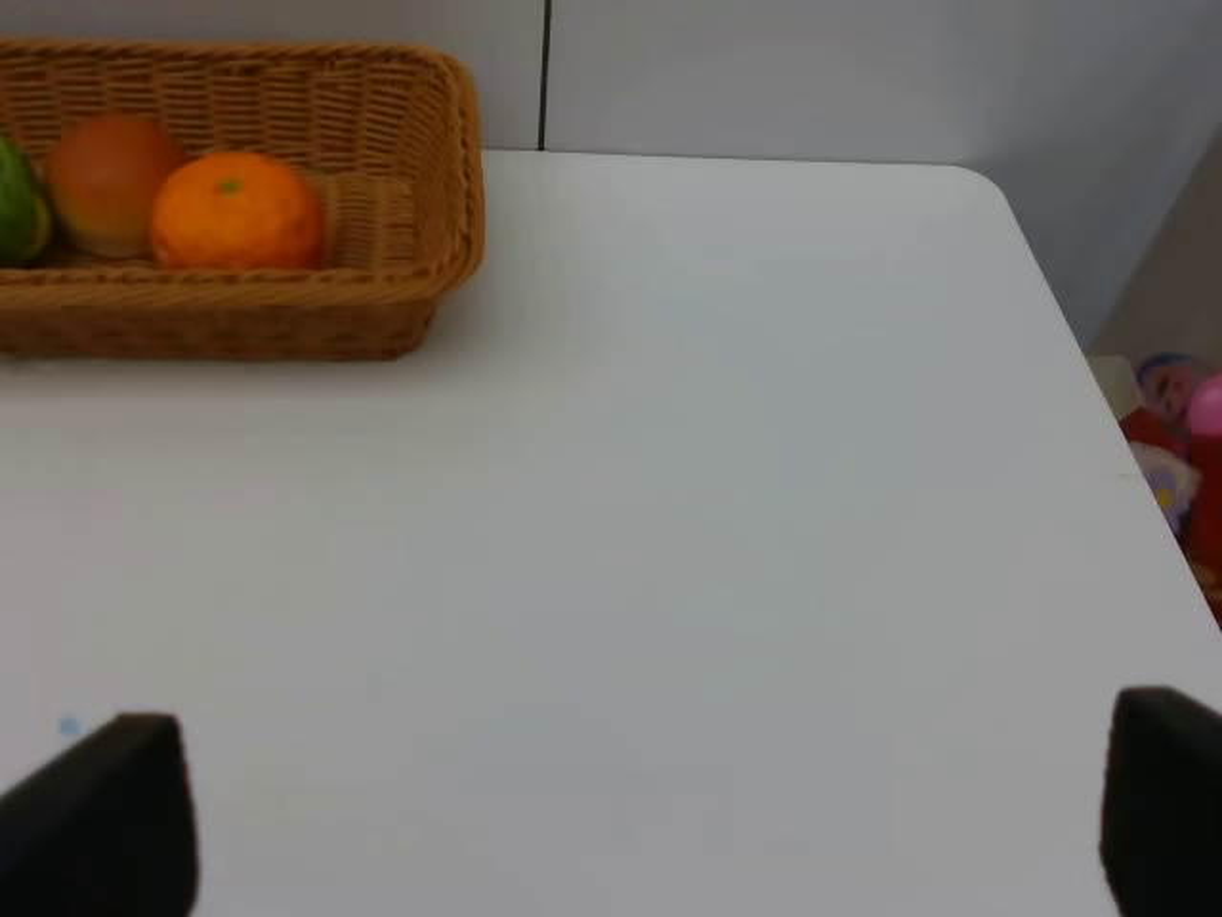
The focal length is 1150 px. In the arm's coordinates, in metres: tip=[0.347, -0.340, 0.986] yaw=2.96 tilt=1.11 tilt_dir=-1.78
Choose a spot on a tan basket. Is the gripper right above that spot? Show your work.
Tan basket: at (230, 321)
Spot straight below the gripper: below the picture
Gap right in the picture ~ -0.153 m
Gap up in the picture ~ 0.316 m
Picture right, in the arm's axes = (cos(yaw), sin(yaw)) = (cos(2.96), sin(2.96)) = (-0.984, 0.181)
Picture up, in the arm's axes = (-sin(yaw), cos(yaw)) = (-0.181, -0.984)
Move = gap right * picture right + gap up * picture up = -0.153 * (-0.984, 0.181) + 0.316 * (-0.181, -0.984) = (0.093, -0.339) m
Target = tip + move = (0.347, -0.340) + (0.093, -0.339) = (0.440, -0.679) m
Length of the move = sqrt(0.093**2 + (-0.339)**2) = 0.352 m
Lined up (within 0.02 m)? 0.352 >= 0.02, so no
